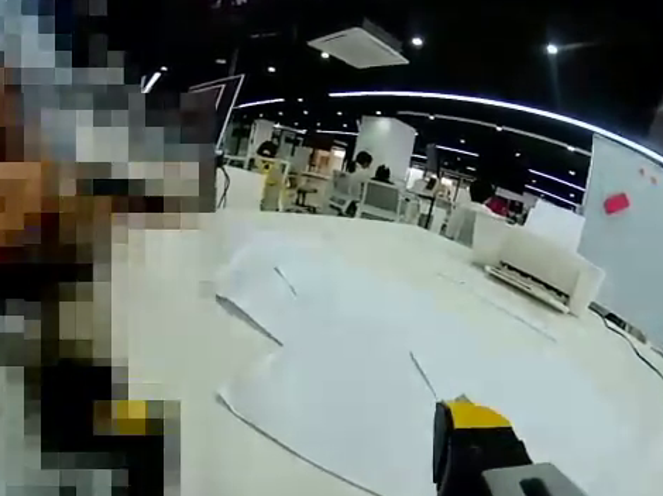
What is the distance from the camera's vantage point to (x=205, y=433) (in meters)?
0.133

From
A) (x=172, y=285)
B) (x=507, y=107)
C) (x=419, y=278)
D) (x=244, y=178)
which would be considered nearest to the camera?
(x=172, y=285)

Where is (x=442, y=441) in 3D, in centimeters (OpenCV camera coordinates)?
(4.0, 6.5, 8.1)

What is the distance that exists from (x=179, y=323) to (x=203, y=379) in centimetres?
7.5

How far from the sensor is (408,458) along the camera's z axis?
5.81 inches

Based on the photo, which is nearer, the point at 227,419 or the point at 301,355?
the point at 227,419

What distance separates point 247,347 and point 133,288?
14.7 centimetres

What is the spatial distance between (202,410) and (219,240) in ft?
1.186

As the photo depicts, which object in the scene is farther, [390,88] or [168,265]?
[390,88]

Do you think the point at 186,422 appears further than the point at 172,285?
No

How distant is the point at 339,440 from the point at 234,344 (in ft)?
0.383

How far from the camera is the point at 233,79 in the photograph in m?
0.772

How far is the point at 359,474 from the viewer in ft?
0.432

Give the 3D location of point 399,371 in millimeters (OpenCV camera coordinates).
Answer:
(62, 107, 241)

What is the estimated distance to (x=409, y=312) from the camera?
37.3cm

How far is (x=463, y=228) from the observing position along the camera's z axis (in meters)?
2.461

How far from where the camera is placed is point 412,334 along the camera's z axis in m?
0.315

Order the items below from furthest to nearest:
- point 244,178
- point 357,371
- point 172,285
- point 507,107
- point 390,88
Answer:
1. point 390,88
2. point 507,107
3. point 244,178
4. point 172,285
5. point 357,371

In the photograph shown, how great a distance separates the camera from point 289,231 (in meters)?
0.638

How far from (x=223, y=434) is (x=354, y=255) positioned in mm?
458

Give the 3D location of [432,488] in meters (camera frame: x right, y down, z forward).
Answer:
(0.065, 0.140, 0.125)

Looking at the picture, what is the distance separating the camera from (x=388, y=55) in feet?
10.018

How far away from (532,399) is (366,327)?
8.07 inches
